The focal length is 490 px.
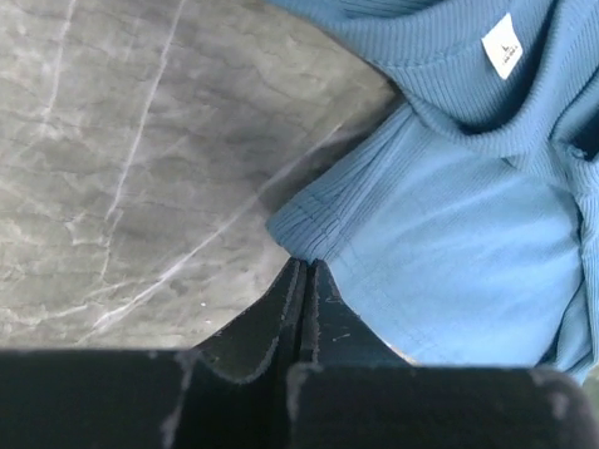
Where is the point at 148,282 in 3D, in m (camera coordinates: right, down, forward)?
(-0.053, 0.020, 0.176)

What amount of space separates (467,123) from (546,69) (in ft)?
0.10

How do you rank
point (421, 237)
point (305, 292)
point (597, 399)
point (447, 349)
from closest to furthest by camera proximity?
point (305, 292), point (421, 237), point (447, 349), point (597, 399)

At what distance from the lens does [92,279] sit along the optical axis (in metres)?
0.17

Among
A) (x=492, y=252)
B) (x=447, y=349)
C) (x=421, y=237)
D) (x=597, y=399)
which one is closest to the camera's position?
(x=421, y=237)

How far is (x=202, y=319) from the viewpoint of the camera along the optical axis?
19.7cm

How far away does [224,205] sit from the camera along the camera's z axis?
0.544 feet

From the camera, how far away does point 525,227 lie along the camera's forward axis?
0.22 m

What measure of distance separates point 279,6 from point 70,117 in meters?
0.06

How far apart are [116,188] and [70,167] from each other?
0.01m

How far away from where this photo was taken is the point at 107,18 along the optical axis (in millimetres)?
119

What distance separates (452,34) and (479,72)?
2.2 cm

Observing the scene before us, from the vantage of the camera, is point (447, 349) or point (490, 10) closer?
point (490, 10)

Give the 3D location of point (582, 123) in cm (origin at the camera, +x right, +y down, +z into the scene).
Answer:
(11.1, -4.0, 18.4)

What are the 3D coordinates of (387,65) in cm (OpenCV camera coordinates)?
(2.6, -4.7, 14.2)

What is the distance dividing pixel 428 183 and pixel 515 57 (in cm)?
5.3

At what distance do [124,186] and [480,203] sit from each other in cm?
13.5

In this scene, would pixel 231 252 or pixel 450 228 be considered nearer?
pixel 231 252

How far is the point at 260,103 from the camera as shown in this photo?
0.481 ft

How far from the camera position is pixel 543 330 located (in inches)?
11.30

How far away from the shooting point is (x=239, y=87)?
141mm

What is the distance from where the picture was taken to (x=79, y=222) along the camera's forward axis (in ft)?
0.50
